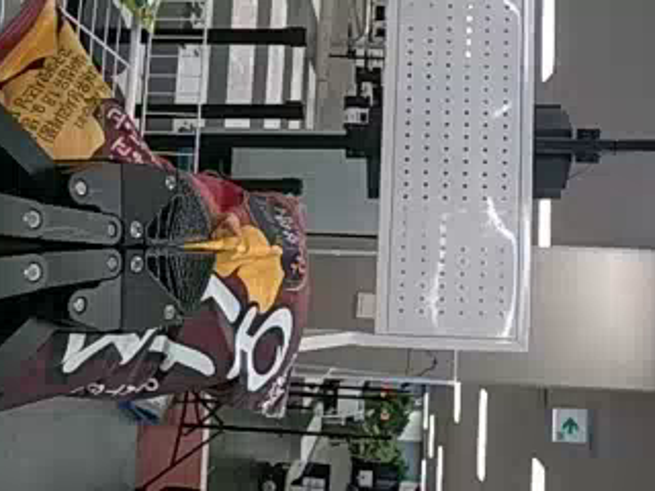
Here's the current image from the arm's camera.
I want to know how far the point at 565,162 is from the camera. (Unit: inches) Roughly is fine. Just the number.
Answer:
58
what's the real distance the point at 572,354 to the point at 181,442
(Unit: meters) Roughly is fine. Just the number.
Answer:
2.15
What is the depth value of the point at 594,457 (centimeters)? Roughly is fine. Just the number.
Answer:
279
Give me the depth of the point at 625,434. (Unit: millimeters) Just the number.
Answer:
2475
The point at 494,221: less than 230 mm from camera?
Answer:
No.
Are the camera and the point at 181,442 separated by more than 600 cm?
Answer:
No.
